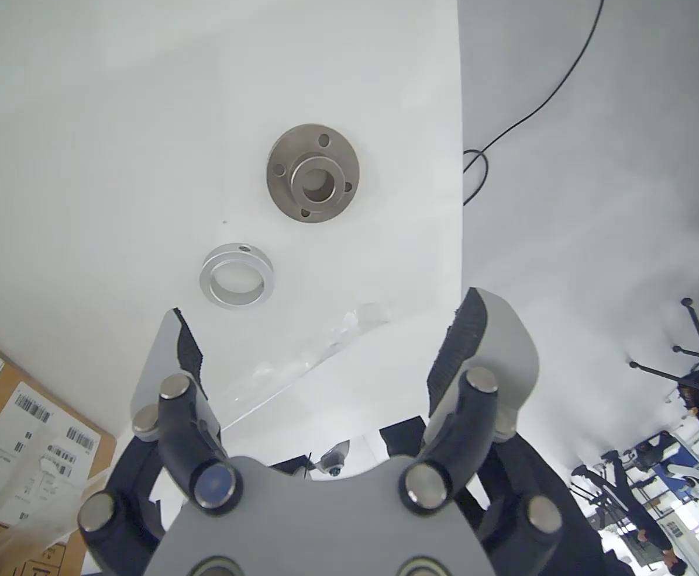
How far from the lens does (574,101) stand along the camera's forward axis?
803 mm

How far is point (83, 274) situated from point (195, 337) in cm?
8.8

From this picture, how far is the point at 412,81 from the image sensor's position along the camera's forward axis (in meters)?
0.150

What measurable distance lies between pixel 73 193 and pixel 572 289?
1.601 metres

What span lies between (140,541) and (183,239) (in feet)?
0.512

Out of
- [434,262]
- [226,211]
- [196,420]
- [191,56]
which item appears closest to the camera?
[196,420]

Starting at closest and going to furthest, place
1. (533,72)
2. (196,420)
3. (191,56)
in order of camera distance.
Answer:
(196,420) → (191,56) → (533,72)

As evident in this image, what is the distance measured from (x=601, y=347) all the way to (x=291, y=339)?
1991mm

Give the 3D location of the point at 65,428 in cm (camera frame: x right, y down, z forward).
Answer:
(-25.2, 12.7, 22.2)

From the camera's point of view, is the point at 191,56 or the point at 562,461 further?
the point at 562,461

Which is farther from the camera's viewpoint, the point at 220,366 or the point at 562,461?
the point at 562,461

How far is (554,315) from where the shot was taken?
1.337 m

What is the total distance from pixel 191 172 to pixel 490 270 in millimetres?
1130

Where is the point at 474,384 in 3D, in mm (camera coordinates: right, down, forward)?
(32, 26, 76)

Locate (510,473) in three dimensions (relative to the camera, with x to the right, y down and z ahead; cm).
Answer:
(4.0, 4.7, 7.2)

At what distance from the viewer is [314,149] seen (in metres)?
0.150

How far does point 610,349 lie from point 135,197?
2.214 m

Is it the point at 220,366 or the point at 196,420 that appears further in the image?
the point at 220,366

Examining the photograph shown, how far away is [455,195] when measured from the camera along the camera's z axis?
0.200m

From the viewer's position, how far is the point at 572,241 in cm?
110.2

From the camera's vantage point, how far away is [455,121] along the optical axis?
0.554ft

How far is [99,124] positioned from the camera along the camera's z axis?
0.405 feet

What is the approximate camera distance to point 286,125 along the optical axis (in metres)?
0.148
